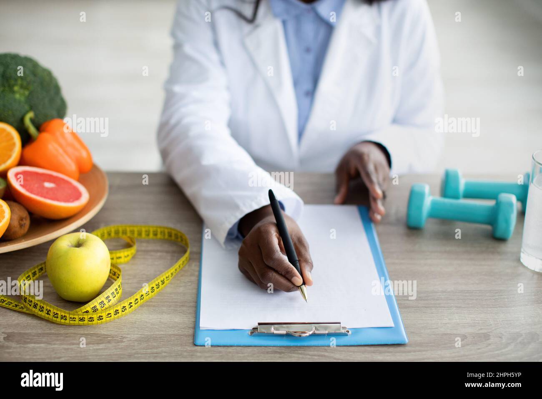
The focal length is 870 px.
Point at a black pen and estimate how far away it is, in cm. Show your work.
Location: (287, 240)
Opposite edges: (269, 189), (306, 301)
Size in pixels = sqrt((306 - 269)**2 + (301 - 189)**2) = 118 px
Real size ~ 13.8 cm
Depth = focal length * real size / size in pixels = 870 * 13.8 / 118 = 101.7 cm
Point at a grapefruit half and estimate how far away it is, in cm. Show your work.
Location: (46, 192)
Opposite edges: (7, 178), (84, 205)
Size in pixels = sqrt((84 - 7)**2 + (205 - 178)**2) = 82 px
Real size ~ 10.3 cm
Depth = focal length * real size / size in pixels = 870 * 10.3 / 82 = 109.3 cm
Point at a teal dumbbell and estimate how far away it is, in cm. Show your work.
Location: (462, 211)
Opposite edges: (408, 205), (515, 218)
Size in pixels = sqrt((515 - 408)**2 + (218 - 205)**2) = 108 px
Real size ~ 14.0 cm
Depth = focal length * real size / size in pixels = 870 * 14.0 / 108 = 112.8 cm
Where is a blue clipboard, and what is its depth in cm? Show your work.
Location: (314, 339)
Opposite edges: (194, 343), (394, 299)
Size in pixels = sqrt((394 - 194)**2 + (343 - 299)**2) = 205 px
Real size ~ 22.3 cm
Depth = focal length * real size / size in pixels = 870 * 22.3 / 205 = 94.6 cm
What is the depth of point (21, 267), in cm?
104.7
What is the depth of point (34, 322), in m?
0.96
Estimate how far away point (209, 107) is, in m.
1.33
